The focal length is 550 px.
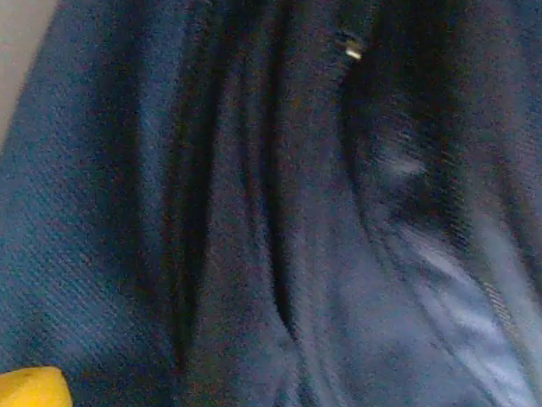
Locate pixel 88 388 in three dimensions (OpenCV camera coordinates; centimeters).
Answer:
(-3.8, 3.9, 12.2)

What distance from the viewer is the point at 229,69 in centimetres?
12.3

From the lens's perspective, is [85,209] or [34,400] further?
[85,209]

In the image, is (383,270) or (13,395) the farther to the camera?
(383,270)

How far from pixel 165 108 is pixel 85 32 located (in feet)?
0.071

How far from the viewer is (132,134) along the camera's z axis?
0.122 metres

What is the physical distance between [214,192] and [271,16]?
0.134 ft

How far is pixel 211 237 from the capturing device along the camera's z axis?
12.4cm

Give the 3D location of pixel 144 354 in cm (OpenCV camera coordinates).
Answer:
(-2.7, 3.3, 12.4)

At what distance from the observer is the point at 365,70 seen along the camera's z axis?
13.1 centimetres

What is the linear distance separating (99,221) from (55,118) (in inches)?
0.90

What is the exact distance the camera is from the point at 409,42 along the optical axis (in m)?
0.126

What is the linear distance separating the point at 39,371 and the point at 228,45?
0.243ft

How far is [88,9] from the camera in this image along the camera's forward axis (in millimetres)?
118

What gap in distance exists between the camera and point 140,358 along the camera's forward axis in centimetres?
12.4

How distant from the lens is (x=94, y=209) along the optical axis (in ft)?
0.393

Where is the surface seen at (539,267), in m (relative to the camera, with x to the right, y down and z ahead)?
(0.065, 0.016, 0.127)

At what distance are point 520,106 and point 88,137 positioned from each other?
0.094 meters

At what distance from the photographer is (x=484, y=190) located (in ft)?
0.405
